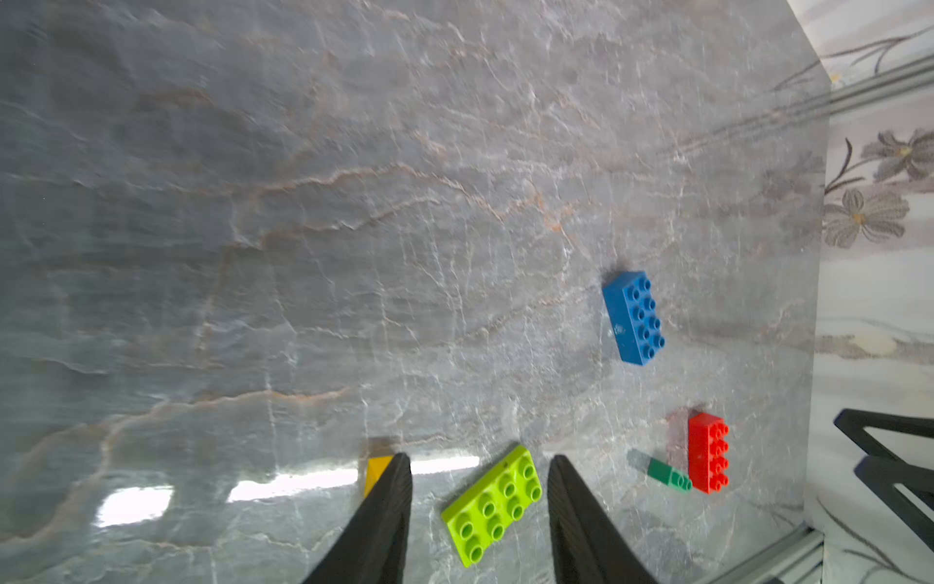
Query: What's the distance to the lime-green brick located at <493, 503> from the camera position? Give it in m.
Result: roughly 0.192 m
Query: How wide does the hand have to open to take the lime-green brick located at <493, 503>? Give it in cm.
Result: roughly 3.5 cm
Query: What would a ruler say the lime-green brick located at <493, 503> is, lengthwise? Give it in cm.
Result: roughly 6.3 cm
